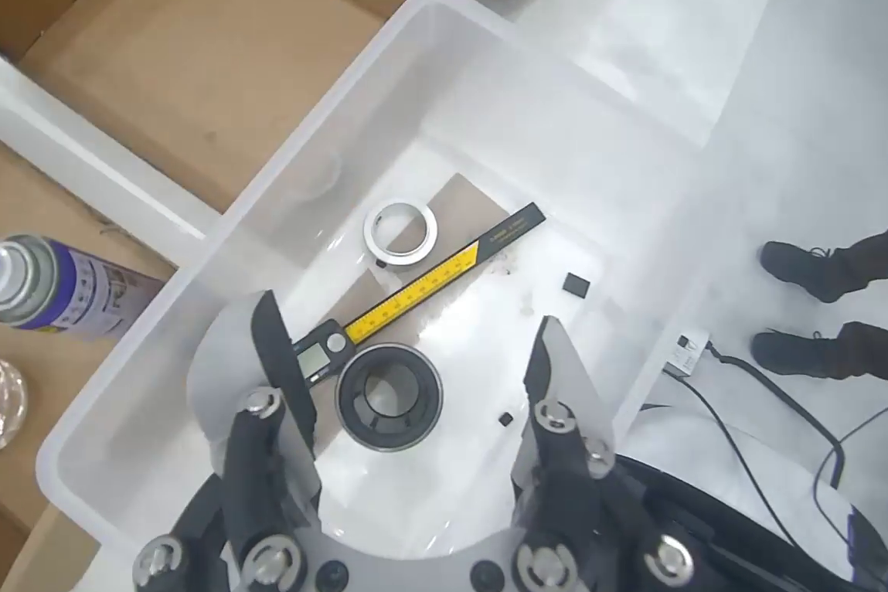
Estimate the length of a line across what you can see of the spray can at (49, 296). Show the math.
True span ≈ 4.1 cm
Edge pixels: (38, 330), (68, 245)
Apparent span = sqrt((68 - 38)^2 + (330 - 245)^2) = 90 px
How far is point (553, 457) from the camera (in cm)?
8.2
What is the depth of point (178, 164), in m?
0.264
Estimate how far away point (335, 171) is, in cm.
20.4
